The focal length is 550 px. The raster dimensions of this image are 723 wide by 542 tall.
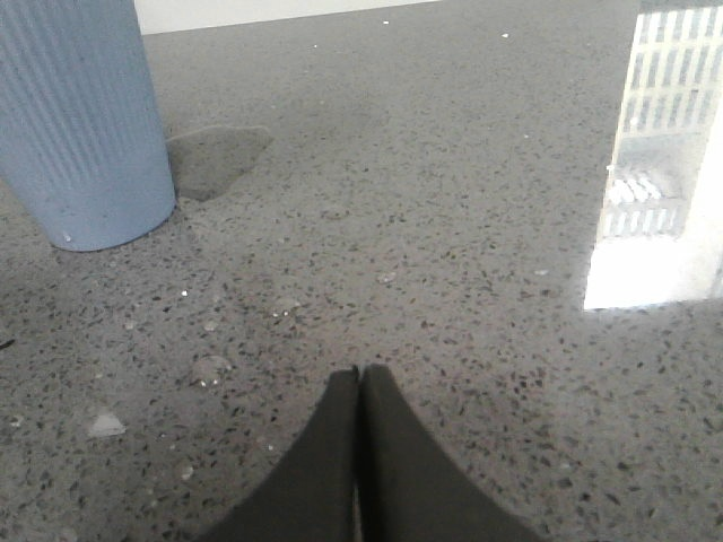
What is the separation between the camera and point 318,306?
0.200 metres

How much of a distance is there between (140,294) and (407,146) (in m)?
0.152

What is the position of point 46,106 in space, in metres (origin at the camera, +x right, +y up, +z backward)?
(-0.107, 0.052, -0.193)

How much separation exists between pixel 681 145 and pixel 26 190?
0.948 feet

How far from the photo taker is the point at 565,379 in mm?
166

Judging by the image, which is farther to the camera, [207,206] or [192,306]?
[207,206]

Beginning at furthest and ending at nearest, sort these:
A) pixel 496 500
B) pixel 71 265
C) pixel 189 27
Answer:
pixel 189 27, pixel 71 265, pixel 496 500

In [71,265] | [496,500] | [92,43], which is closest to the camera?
[496,500]

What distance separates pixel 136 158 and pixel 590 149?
0.207 meters

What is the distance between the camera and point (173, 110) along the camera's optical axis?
35.7 centimetres

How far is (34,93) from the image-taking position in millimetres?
189

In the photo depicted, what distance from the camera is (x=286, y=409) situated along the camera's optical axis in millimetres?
166

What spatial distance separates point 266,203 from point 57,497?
0.145 metres

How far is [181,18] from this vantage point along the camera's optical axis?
50.9 centimetres

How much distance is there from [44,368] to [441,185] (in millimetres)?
174

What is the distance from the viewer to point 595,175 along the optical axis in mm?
253

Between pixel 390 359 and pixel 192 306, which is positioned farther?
pixel 192 306

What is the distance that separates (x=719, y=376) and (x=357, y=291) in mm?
115

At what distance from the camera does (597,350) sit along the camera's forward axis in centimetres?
17.4

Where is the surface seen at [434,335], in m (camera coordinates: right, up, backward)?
(0.025, -0.026, -0.184)

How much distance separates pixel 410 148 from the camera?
288 mm

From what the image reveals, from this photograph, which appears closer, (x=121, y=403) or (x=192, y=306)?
(x=121, y=403)

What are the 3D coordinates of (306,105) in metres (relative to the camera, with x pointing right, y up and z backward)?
(-0.032, 0.094, -0.345)
